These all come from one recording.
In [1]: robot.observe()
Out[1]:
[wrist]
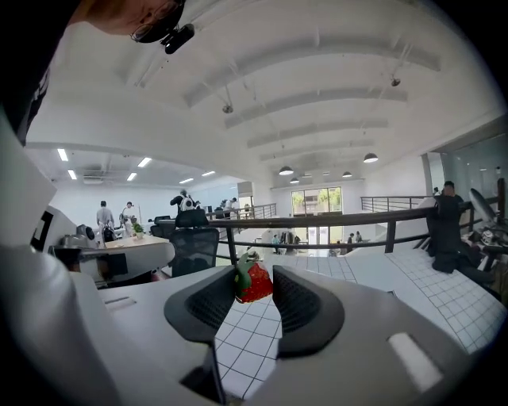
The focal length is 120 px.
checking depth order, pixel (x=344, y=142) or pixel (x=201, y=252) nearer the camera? pixel (x=201, y=252)
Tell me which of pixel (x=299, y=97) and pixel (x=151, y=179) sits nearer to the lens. pixel (x=299, y=97)
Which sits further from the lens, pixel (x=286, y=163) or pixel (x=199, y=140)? pixel (x=286, y=163)
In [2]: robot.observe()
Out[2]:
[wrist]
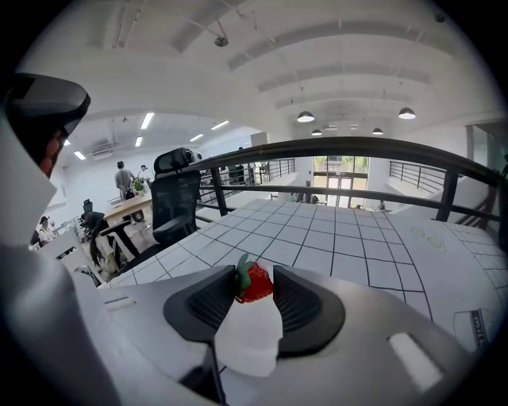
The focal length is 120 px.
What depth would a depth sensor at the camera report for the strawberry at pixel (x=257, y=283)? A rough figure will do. ~10 centimeters
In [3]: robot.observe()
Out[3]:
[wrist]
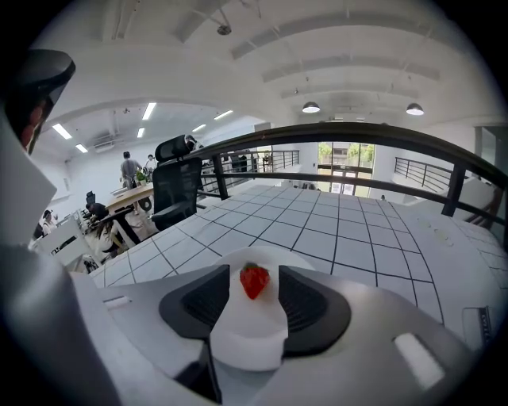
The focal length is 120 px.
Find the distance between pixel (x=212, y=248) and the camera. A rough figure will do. ~21 centimeters
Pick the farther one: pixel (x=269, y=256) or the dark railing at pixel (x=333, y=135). the dark railing at pixel (x=333, y=135)
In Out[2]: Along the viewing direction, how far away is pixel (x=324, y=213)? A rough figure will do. ~36 centimeters
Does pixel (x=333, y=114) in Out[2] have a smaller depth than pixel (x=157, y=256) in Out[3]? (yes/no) no
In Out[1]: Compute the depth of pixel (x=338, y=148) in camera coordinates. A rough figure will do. ~445 centimeters
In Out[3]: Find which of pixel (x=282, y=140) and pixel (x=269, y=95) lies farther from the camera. pixel (x=269, y=95)
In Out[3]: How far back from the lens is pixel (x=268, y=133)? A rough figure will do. ~54 centimeters
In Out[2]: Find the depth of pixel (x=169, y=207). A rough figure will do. ~84 centimeters
